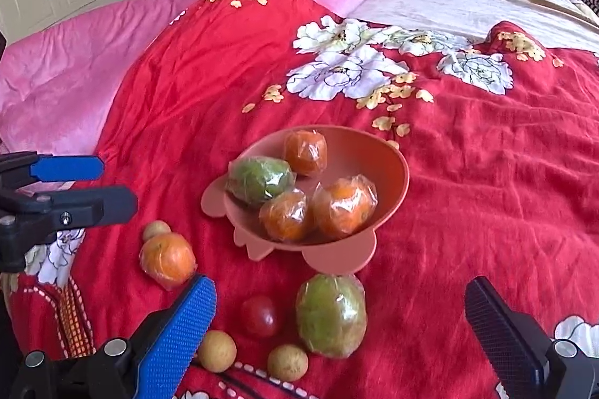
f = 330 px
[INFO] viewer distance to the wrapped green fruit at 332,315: 7 in
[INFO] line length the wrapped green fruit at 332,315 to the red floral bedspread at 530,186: 7 in
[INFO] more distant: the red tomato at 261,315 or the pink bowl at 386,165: the pink bowl
